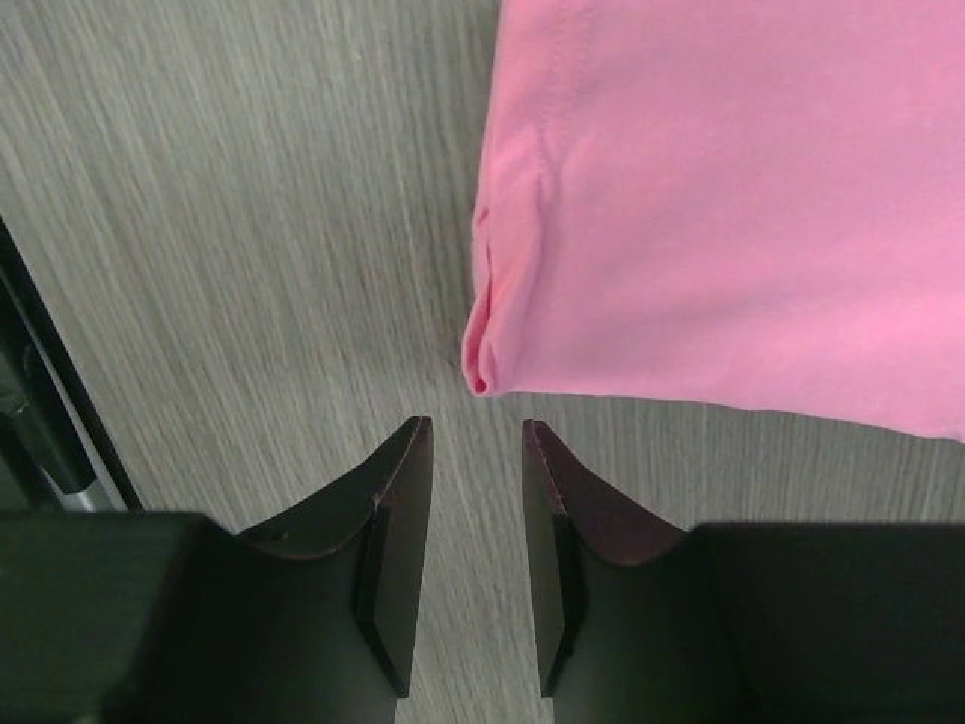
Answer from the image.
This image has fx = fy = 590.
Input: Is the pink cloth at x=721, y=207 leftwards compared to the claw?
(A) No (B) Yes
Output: (A)
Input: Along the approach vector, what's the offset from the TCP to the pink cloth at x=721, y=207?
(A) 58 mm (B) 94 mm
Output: (A)
